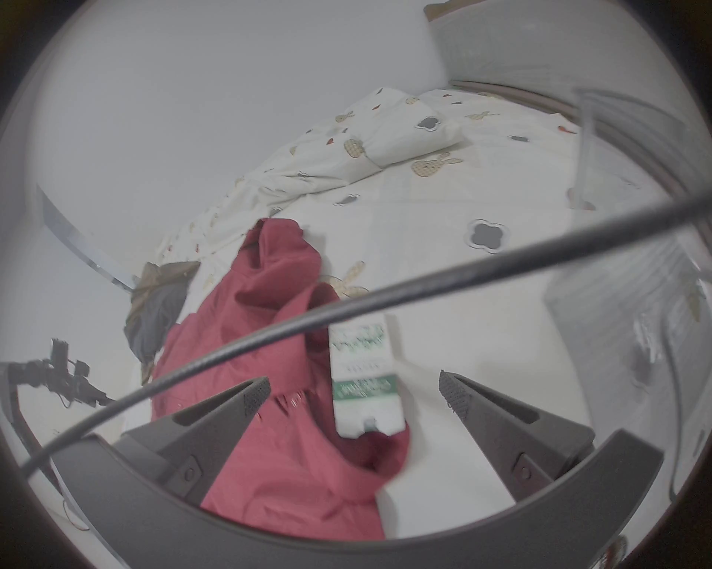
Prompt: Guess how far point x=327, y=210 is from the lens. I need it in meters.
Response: 0.336 meters

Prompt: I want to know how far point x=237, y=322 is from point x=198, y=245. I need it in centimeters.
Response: 84.8 centimeters

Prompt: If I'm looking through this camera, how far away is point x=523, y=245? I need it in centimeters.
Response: 14.9 centimeters

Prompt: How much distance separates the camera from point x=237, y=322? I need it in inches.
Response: 7.2 inches

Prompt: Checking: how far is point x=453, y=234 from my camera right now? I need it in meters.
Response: 0.193 meters

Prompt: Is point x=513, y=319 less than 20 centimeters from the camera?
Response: yes

